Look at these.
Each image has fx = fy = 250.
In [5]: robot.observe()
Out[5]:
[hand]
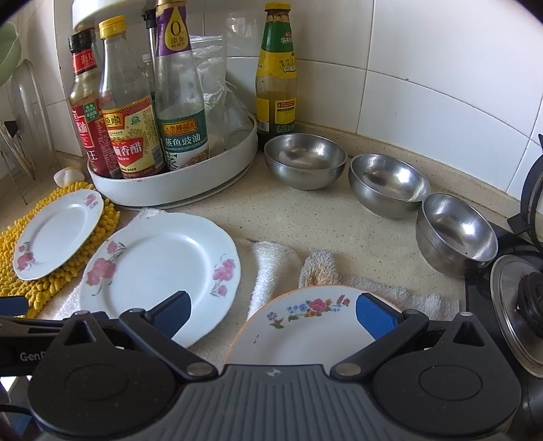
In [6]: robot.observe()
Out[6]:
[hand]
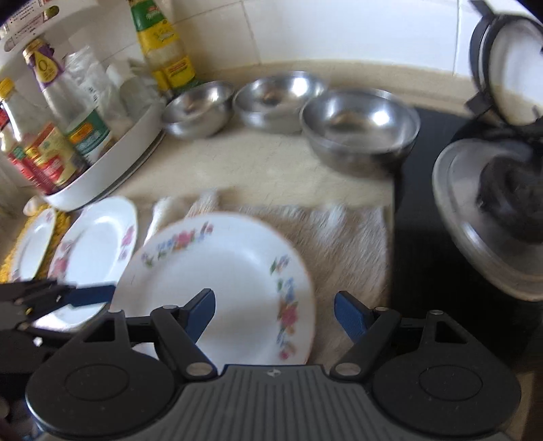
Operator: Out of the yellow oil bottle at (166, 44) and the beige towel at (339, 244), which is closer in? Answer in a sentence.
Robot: The beige towel is nearer the lens.
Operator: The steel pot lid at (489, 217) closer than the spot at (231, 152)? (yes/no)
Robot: Yes
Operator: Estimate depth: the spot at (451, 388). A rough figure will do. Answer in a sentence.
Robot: I'd estimate 39 mm.
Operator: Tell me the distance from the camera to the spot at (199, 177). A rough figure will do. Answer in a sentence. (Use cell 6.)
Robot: Its depth is about 283 mm.
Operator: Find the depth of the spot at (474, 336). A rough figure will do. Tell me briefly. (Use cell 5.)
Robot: 61 mm.
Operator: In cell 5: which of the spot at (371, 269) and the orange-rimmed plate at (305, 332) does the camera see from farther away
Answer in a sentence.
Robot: The spot at (371, 269) is further.
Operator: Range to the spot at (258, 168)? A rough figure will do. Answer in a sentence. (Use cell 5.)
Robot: It's roughly 388 mm from the lens.
